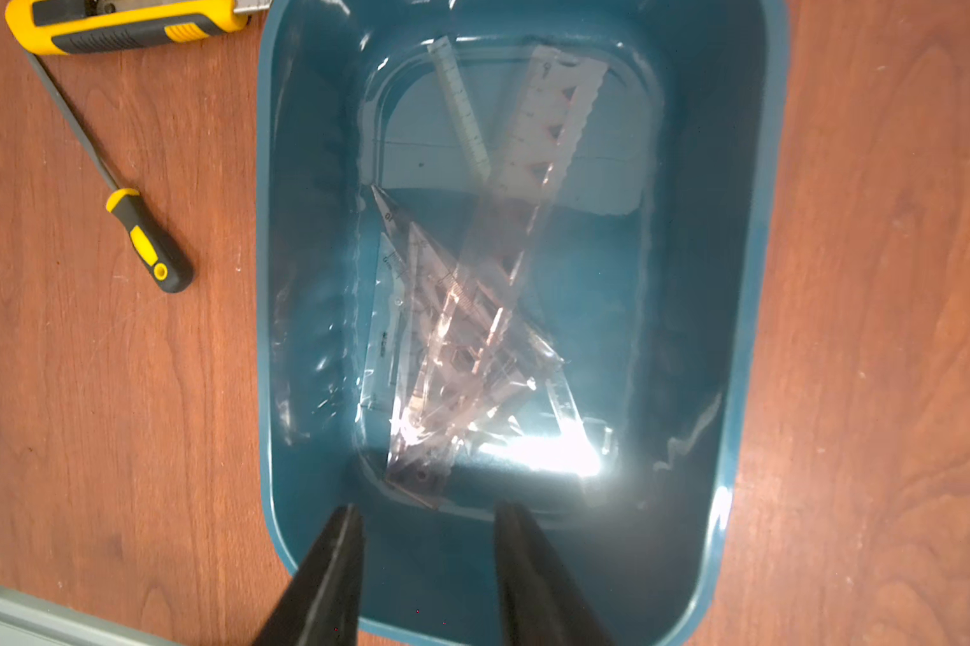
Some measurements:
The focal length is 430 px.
Sideways move to line up with the black-and-yellow screwdriver seen at [147, 240], please.

15.8 cm to the left

left or right to line up w/ the yellow utility knife seen at [128, 7]?

left

Does the long straight ruler seen at [532, 167] sit on the left-hand side of the gripper in this picture? Yes or no?

no

What side-to-side motion aligns the claw with the teal storage box seen at [268, 214]?

6.1 cm to the left

Which way, up or down in its own camera frame, should the end effector shift to point directly at the yellow utility knife seen at [128, 7]?

up

tcp to the teal storage box seen at [268, 214] along the approach axis, how far

around 8.7 cm

